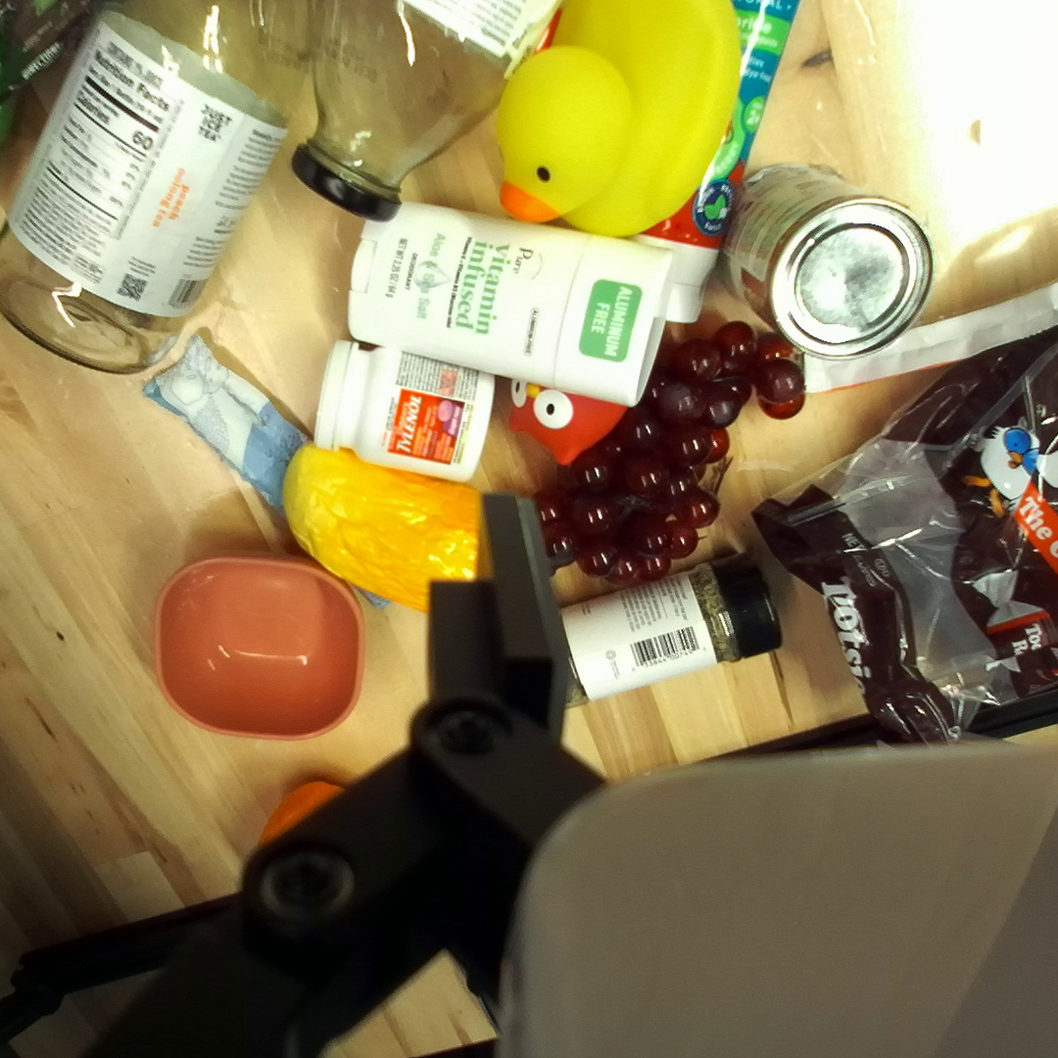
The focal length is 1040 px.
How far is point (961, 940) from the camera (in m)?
0.065
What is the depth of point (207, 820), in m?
0.555
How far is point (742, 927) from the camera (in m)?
0.067
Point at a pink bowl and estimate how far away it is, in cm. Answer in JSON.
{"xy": [259, 641], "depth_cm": 48.9}
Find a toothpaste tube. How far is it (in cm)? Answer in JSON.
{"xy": [690, 233], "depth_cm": 37.7}
